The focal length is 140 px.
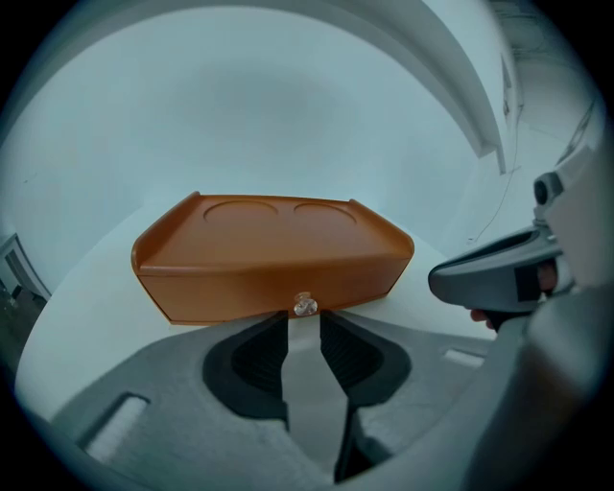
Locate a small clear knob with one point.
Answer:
(305, 305)

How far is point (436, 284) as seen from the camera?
92 mm

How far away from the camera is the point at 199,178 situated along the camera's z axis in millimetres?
304

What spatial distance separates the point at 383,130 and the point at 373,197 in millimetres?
229

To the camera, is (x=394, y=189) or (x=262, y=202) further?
(x=394, y=189)

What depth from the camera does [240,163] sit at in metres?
0.320

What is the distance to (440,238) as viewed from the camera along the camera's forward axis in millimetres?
328

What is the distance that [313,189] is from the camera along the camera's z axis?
41.7 centimetres

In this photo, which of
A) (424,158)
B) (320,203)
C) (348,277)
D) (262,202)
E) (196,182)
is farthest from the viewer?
(424,158)

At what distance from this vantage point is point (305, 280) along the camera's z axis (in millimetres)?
117

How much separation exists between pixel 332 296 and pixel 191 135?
44.7cm

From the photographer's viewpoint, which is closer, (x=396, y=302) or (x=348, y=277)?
(x=348, y=277)

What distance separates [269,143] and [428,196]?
1.606ft

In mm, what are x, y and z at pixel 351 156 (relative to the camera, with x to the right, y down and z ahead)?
(133, -267, 388)

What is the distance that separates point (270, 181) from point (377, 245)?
0.336 metres

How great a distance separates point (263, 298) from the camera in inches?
4.52

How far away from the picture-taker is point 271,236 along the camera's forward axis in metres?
0.128

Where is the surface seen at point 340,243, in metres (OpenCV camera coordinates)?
(0.031, -0.002, 0.135)
